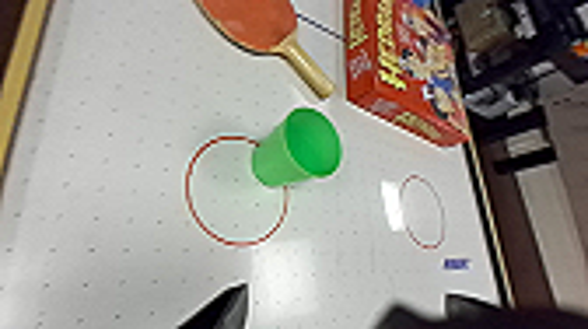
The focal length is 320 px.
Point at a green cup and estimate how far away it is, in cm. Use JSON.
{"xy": [288, 162], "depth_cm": 30.8}
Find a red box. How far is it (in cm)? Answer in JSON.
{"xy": [404, 85], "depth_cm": 52.7}
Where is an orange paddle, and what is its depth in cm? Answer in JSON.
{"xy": [257, 22], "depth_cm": 42.9}
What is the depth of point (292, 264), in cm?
37.0
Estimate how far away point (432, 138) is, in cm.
60.9
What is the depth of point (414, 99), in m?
0.534
